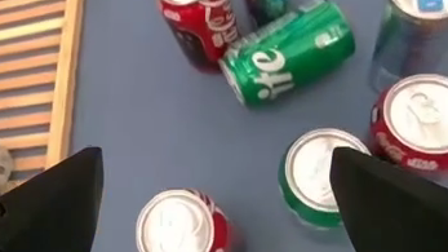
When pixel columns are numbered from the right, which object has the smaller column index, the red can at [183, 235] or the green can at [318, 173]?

the green can

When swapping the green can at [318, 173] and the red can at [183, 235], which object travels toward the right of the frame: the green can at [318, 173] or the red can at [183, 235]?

the red can

